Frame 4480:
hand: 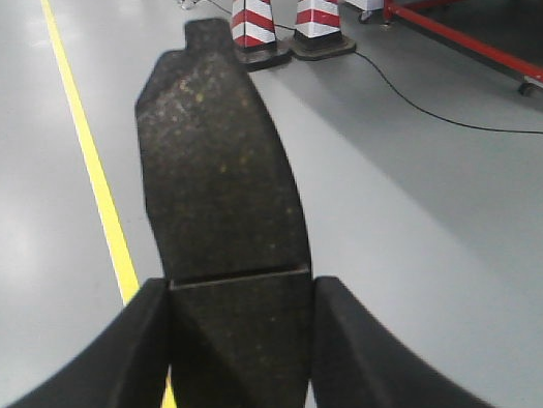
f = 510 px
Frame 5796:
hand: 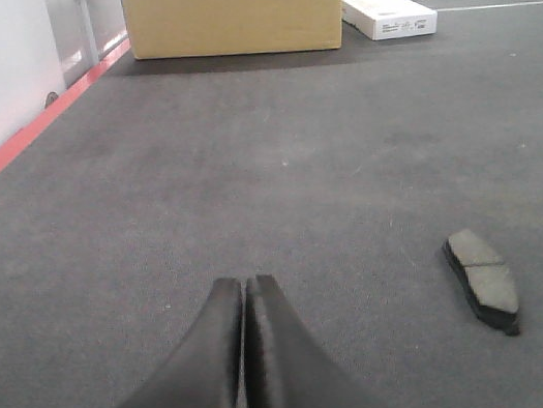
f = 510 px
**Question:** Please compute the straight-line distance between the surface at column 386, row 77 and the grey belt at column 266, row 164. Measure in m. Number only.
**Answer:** 0.38

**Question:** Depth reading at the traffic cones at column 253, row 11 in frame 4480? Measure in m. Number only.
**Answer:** 2.61

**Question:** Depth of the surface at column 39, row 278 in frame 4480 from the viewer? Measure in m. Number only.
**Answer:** 1.52

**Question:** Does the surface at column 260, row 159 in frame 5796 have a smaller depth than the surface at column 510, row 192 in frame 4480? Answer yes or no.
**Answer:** Yes.

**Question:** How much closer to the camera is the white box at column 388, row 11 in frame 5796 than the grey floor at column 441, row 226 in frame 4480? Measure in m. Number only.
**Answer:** 0.52

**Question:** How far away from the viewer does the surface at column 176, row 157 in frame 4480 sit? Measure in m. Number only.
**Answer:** 0.12

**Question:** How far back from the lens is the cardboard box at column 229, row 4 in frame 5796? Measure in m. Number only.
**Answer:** 1.05

